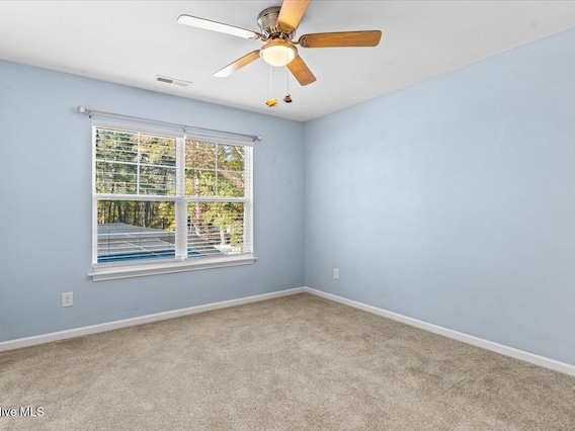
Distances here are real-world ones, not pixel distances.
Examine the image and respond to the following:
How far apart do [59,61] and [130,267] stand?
2.02m

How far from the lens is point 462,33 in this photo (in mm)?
2494

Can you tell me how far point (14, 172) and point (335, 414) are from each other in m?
3.19

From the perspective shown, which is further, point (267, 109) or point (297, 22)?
point (267, 109)

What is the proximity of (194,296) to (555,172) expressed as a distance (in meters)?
3.59

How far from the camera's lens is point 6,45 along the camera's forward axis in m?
2.52

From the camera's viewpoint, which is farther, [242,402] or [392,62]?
[392,62]

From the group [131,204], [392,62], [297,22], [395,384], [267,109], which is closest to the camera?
[297,22]

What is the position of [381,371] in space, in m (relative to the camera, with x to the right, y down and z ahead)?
(0.69, 1.16, 2.49)

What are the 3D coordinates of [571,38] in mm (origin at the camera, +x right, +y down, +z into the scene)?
(2043, -1274, 2476)

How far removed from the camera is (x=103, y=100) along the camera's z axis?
324cm

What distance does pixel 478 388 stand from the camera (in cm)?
229

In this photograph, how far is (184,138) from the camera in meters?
3.79

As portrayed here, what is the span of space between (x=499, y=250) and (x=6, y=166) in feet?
14.0

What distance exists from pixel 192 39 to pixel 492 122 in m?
2.55

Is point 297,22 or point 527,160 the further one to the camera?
point 527,160

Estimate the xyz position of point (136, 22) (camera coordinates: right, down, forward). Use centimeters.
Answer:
(-106, -135, 228)

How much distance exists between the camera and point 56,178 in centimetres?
300

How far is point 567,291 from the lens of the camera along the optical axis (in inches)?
98.6

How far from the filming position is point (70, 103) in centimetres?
307

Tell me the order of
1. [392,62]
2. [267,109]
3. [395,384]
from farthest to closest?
[267,109] → [392,62] → [395,384]

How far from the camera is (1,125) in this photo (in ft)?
9.03

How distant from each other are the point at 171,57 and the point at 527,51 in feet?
9.41
